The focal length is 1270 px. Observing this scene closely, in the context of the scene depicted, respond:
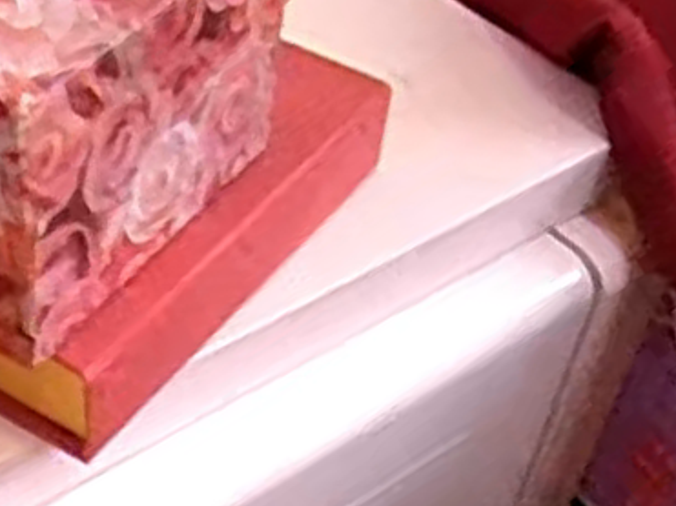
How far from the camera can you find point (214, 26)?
1.107ft

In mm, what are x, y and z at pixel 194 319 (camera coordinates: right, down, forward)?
(-42, 19, 366)

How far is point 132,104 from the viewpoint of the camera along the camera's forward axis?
312 mm

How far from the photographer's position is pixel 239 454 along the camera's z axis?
0.67 metres

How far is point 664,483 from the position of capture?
594 millimetres

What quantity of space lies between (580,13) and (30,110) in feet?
0.96

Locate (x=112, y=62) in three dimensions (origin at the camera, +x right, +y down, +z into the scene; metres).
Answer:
(-0.053, -0.045, 0.295)

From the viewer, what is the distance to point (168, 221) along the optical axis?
0.36 meters

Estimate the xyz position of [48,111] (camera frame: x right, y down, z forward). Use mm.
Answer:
(-64, -32, 278)

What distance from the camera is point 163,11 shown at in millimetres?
310

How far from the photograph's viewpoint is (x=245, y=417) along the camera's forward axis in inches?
25.98

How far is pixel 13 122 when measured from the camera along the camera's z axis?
27.1 centimetres

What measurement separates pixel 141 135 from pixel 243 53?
0.05m

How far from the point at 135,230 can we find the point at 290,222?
2.65 inches

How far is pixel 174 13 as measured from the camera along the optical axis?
0.31 metres
